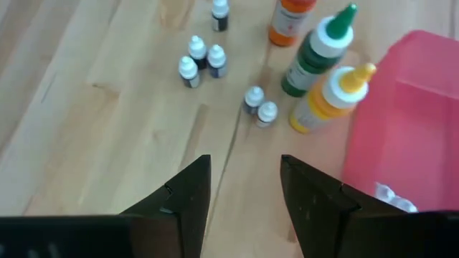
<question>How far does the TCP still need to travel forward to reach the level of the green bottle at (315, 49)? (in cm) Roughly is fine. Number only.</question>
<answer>9</answer>
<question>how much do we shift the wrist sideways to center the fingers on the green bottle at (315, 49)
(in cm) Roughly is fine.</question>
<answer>right: 6</answer>
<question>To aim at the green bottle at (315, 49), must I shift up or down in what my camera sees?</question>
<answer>up</answer>
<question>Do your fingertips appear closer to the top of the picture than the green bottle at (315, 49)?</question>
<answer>no</answer>
